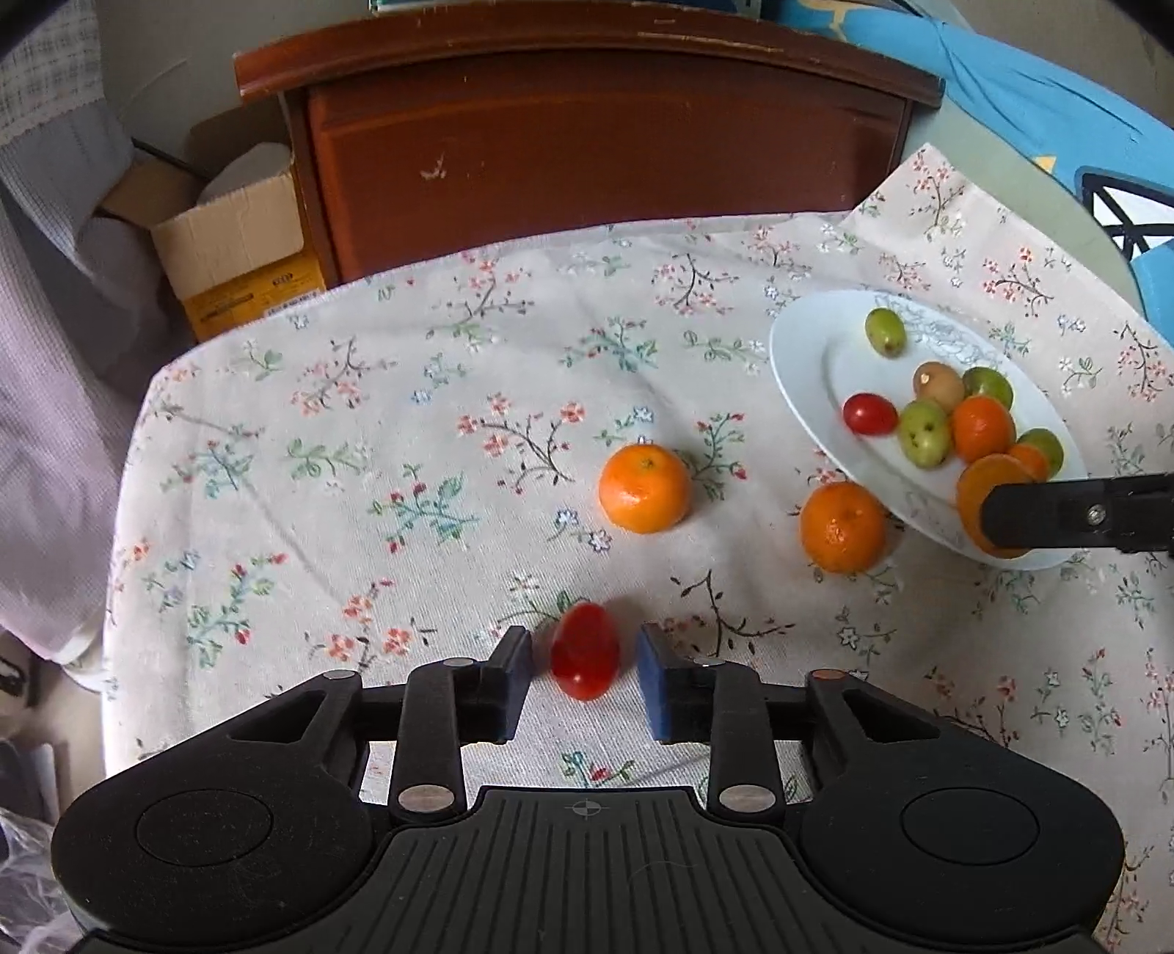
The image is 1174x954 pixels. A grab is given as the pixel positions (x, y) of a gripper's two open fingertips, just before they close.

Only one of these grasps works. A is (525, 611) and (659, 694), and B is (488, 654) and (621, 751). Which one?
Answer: A

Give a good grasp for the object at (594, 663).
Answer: [[517, 672], [651, 640]]

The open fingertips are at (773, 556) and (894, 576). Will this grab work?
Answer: Yes

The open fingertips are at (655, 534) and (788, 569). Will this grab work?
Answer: No

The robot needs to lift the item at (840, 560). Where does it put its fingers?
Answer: [[774, 501], [890, 584]]

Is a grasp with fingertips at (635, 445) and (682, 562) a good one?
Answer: Yes

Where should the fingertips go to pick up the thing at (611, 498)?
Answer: [[602, 455], [692, 553]]

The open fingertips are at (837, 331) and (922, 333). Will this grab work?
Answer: Yes

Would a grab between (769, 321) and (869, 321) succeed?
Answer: No

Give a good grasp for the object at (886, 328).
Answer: [[851, 347], [914, 325]]

